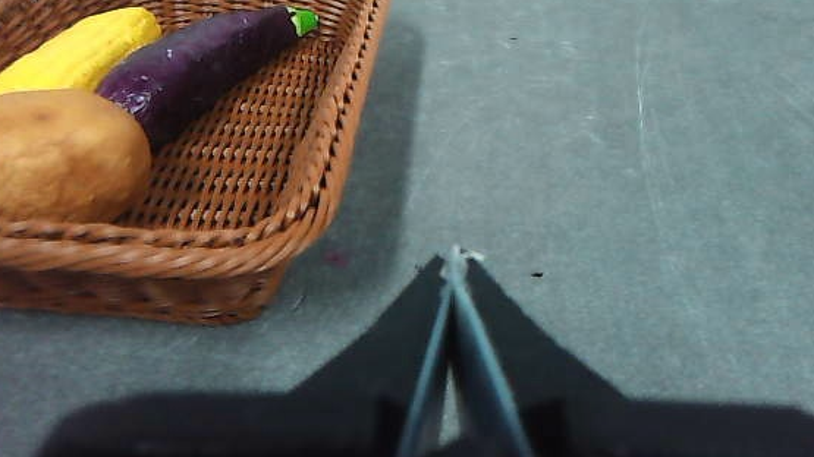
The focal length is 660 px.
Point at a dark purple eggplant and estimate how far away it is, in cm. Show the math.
Pixel: (201, 60)
Endpoints: (186, 26), (233, 88)
Apparent size = √((233 - 186)² + (88 - 26)²) = 78 px
Physical size ≈ 3.9 cm
Depth = focal length · physical size / apparent size = 660 · 3.9 / 78 = 33.0 cm
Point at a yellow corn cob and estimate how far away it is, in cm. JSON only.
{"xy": [78, 49], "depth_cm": 31.9}
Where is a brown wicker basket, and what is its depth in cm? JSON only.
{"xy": [213, 173], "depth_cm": 31.5}
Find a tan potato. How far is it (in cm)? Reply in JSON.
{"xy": [57, 155], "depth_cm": 24.0}
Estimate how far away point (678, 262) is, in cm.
31.1
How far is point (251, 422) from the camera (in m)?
0.054
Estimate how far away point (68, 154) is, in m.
0.242
